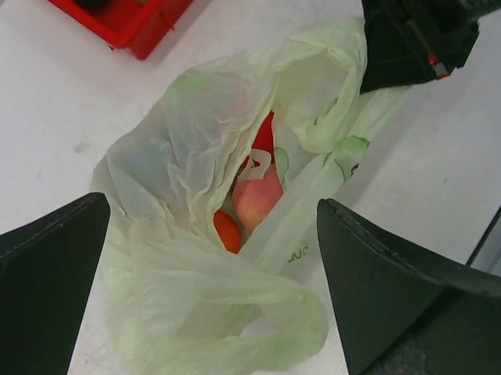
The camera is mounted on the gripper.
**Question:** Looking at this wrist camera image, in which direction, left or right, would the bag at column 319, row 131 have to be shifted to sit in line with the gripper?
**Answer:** left

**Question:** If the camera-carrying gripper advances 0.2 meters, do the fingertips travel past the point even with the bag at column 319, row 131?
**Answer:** yes

